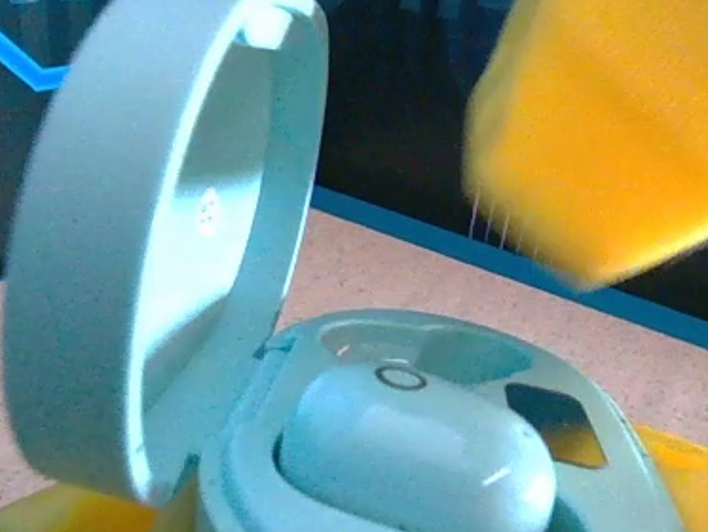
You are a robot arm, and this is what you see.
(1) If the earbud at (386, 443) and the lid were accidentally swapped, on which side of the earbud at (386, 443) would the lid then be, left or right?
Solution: right
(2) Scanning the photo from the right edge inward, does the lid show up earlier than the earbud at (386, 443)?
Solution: no
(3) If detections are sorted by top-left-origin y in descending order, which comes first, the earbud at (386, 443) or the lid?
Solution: the earbud
